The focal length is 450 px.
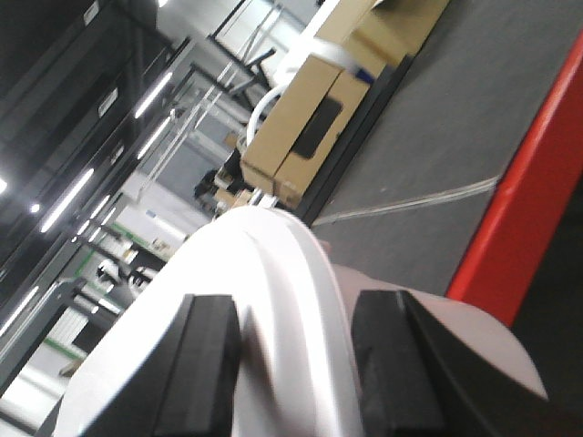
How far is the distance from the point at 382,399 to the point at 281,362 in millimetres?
34

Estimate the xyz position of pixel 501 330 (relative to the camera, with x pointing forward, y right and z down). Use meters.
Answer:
(0.218, 0.102, 0.060)

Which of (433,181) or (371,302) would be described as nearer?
(371,302)

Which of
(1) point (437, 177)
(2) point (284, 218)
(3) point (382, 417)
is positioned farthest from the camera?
(1) point (437, 177)

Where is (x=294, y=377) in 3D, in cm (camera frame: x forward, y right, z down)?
(10.1, 0.1, 3.9)

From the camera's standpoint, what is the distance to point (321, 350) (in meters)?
0.105

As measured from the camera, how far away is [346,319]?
0.113 metres

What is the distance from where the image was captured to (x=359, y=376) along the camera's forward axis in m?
0.099

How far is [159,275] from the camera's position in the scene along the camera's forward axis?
0.692 ft

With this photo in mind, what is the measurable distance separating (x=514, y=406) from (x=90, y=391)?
16.1 centimetres

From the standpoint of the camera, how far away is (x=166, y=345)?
0.089m

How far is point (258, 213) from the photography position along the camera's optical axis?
0.161 meters

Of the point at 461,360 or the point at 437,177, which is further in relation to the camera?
the point at 437,177

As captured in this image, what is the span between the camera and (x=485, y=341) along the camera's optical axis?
0.199m

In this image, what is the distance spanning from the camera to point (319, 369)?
0.103m

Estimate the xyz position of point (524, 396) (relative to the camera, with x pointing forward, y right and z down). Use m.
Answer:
(0.071, 0.037, 0.030)

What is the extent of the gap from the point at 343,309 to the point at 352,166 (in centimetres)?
146.3

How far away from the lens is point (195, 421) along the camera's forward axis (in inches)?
2.72

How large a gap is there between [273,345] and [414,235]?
728 mm

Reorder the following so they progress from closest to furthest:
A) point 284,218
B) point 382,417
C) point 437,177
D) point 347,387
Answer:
point 382,417
point 347,387
point 284,218
point 437,177

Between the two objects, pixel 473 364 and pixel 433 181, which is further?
pixel 433 181

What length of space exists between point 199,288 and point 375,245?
76.9 cm
